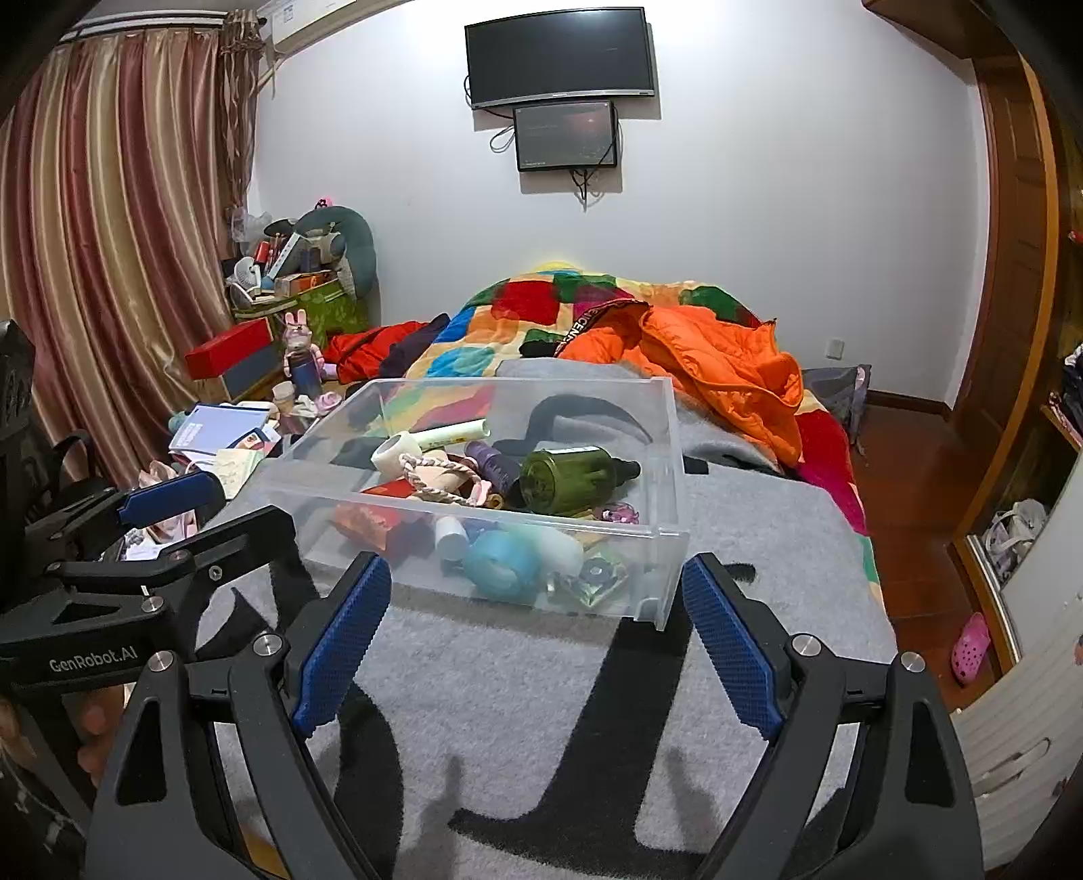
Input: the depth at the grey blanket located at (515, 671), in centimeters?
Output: 19.1 cm.
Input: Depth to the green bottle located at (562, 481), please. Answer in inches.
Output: 9.8 in.
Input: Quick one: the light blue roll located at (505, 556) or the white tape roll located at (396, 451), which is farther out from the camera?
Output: The white tape roll.
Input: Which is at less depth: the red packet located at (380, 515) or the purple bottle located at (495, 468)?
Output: The red packet.
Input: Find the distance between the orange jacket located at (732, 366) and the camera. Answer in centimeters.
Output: 53.5 cm.
